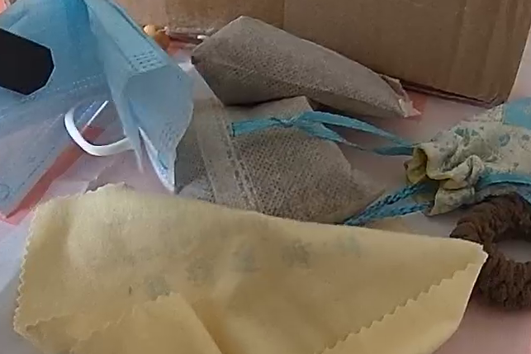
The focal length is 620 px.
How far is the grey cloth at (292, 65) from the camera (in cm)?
22.3
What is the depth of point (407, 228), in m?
0.194
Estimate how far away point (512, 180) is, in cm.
17.9
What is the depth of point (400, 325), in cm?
15.1
